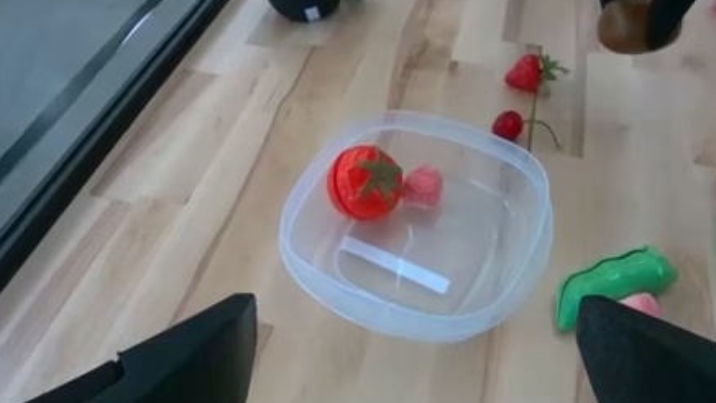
Input: Which way should I jog the tool to line it up with the red ball, left or right?
Output: left
Input: how far do I still have to push forward to be even with the pink berry
Report lengths in mm.
Output: roughly 287 mm
Input: Along the approach axis only, how far from the fingertips to the red ball (mm)?
Output: roughly 263 mm
Input: How far apart sideways are the gripper tips and the pink berry, and in what direction (mm)?
Output: 29 mm right
